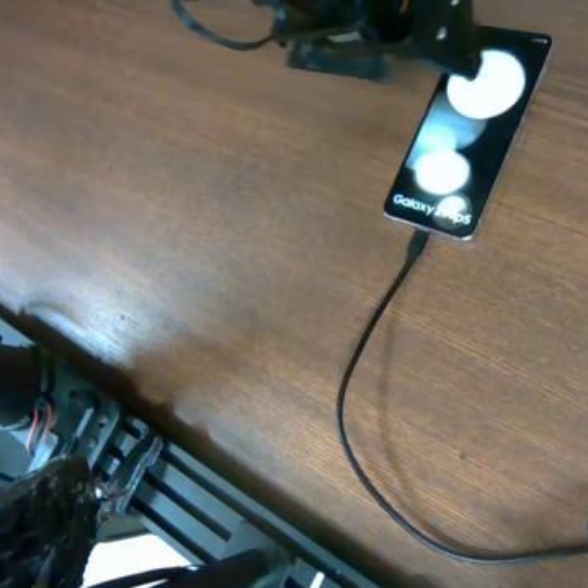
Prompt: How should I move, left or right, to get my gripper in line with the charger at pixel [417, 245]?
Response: right

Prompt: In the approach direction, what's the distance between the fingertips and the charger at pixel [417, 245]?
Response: 0.290 m

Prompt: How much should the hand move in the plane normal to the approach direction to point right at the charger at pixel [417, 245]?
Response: right by 0.044 m; down by 0.057 m

